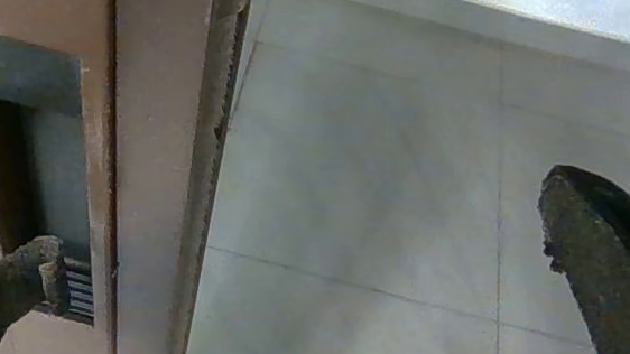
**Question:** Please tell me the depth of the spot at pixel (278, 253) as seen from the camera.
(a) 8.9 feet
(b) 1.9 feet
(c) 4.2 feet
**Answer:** c

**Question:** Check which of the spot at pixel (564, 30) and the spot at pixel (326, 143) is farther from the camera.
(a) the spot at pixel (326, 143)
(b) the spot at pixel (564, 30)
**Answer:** b

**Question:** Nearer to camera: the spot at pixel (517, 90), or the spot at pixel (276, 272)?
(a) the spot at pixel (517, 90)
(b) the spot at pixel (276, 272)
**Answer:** b

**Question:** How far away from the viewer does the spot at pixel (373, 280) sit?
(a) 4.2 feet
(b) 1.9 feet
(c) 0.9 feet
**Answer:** a

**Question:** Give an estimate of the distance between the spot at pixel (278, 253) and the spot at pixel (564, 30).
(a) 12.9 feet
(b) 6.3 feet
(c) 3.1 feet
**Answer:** c

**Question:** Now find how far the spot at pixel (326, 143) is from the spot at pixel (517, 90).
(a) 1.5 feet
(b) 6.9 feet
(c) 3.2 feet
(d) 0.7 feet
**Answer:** a

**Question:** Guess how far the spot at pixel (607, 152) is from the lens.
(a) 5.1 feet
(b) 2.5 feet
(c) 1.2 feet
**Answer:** a

